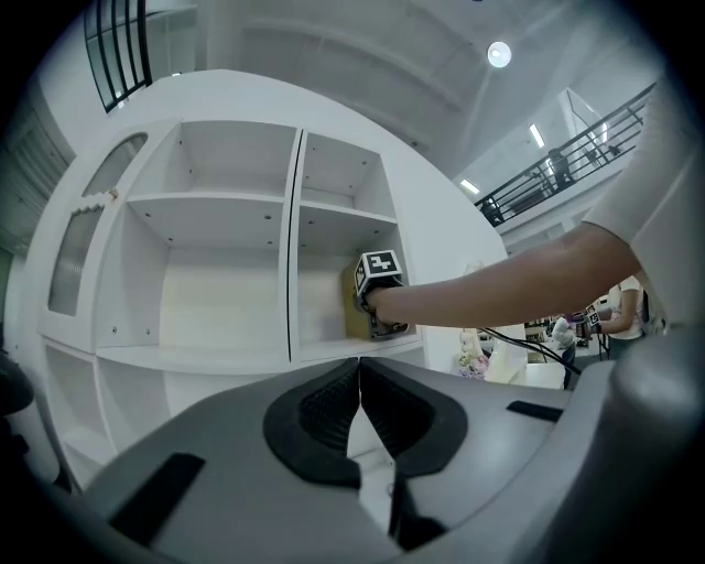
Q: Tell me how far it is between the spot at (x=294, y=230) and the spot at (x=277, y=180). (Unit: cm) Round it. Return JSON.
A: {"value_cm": 43}
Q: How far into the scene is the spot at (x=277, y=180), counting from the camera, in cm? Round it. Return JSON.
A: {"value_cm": 56}
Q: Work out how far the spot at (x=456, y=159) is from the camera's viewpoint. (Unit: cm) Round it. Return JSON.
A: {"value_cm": 336}
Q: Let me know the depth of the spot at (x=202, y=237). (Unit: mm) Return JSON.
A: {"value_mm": 367}
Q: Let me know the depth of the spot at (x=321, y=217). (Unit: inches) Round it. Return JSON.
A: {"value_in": 15}
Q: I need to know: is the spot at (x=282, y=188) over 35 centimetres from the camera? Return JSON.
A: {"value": true}
